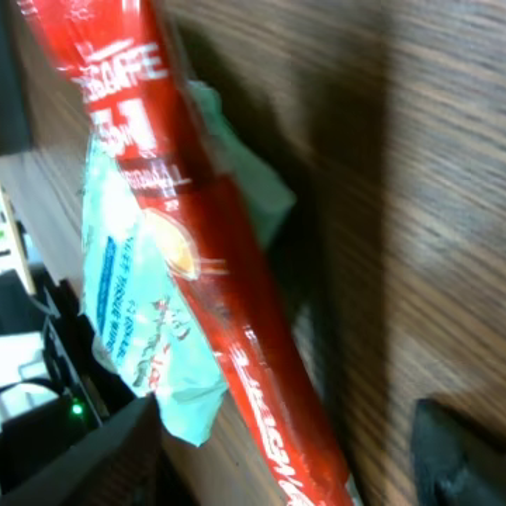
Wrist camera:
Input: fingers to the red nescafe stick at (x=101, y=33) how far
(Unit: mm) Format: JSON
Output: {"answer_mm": 79}
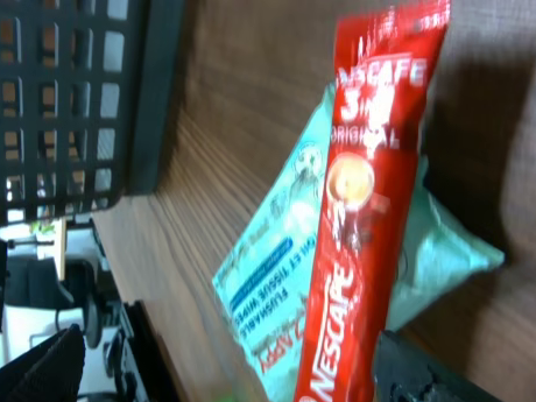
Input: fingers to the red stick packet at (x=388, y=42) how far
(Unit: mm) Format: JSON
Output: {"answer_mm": 94}
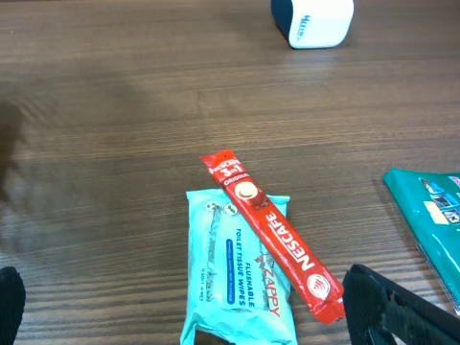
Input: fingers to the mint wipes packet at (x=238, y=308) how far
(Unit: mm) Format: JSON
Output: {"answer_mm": 110}
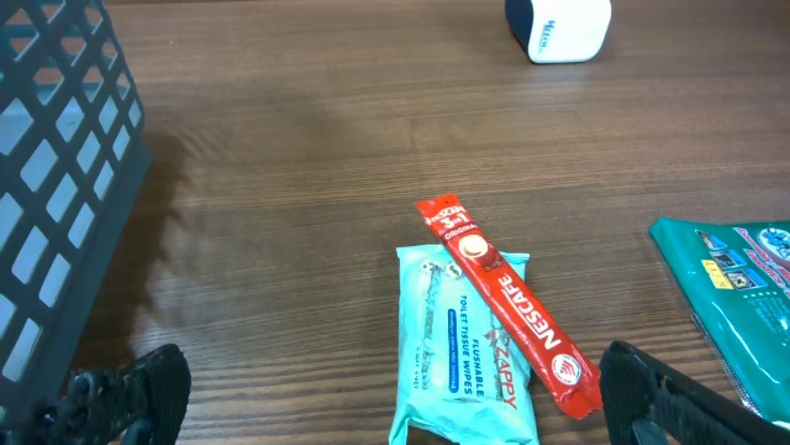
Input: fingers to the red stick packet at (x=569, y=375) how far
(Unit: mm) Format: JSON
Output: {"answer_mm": 140}
